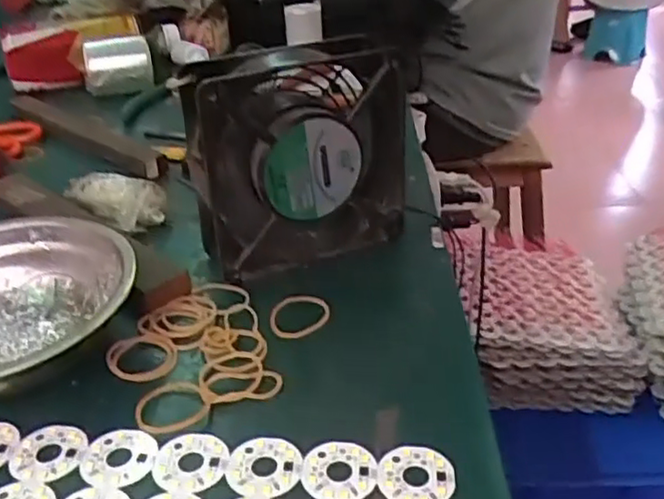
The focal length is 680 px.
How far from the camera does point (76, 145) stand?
581mm

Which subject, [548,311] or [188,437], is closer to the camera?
[188,437]

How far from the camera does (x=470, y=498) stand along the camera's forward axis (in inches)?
10.42

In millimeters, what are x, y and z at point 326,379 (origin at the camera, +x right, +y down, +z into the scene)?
(-3, 62, 328)

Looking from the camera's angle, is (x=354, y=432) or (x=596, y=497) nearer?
(x=354, y=432)

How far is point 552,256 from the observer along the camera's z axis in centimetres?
107.7

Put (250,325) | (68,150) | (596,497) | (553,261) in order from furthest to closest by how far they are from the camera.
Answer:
(553,261) → (596,497) → (68,150) → (250,325)

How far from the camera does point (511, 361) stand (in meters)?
0.912

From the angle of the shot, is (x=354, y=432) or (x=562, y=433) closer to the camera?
(x=354, y=432)

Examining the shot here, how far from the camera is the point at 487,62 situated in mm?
1127

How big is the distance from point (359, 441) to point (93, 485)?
0.110m

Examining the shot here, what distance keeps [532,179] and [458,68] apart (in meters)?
0.224

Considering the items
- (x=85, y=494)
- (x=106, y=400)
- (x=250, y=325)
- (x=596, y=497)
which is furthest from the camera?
(x=596, y=497)

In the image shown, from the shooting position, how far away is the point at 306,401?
0.315 m

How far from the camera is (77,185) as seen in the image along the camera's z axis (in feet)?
1.531

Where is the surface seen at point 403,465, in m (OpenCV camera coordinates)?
(0.029, 0.088, 0.280)

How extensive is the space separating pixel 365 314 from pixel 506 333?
0.605 metres

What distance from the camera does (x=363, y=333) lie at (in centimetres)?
35.8

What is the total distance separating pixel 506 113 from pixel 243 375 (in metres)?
0.991

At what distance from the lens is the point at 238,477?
27.6 centimetres

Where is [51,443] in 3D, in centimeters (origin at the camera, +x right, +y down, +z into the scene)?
(-12.1, 8.3, 29.4)

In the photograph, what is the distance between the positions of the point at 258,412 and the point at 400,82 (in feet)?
0.697

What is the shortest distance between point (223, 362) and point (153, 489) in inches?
3.08
